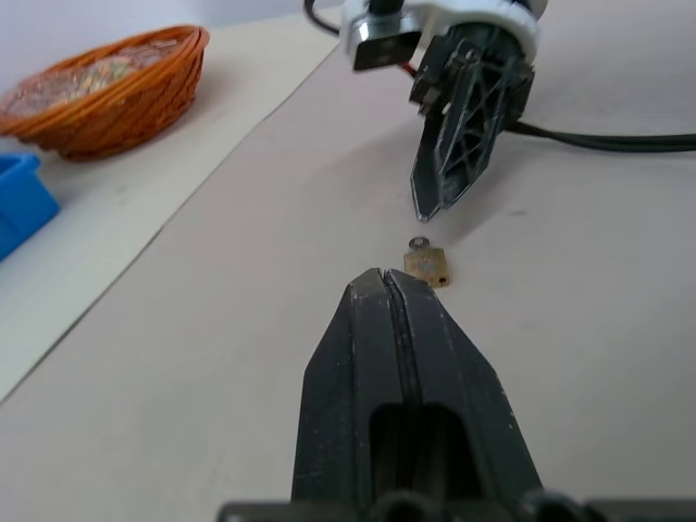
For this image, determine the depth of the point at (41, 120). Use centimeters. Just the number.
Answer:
42
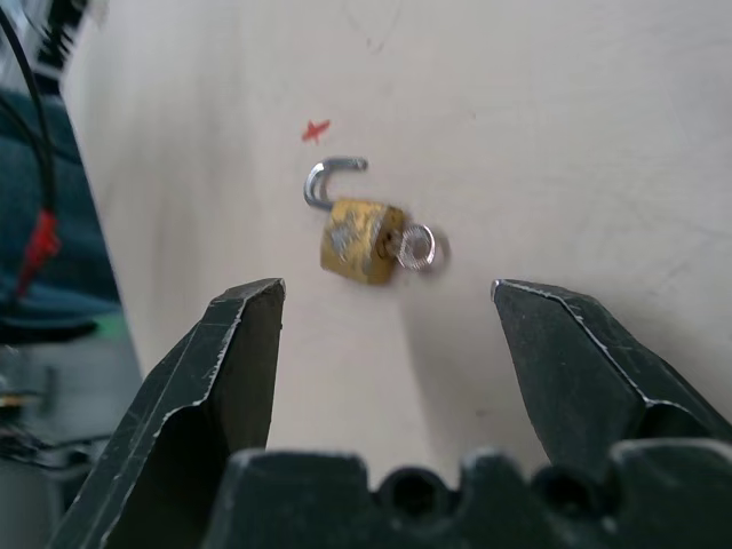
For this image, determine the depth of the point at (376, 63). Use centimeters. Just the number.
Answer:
16
